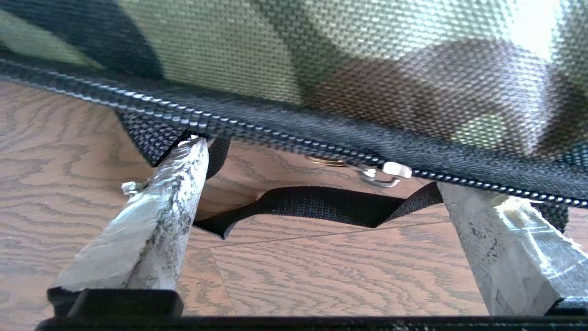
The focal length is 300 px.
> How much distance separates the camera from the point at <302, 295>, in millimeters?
289 mm
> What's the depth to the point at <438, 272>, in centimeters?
25.6 cm
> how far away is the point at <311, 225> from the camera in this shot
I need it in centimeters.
25.9 cm
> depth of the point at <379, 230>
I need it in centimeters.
25.0 cm
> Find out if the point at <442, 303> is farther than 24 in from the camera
no
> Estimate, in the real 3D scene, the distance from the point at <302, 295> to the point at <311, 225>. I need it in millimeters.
81 mm
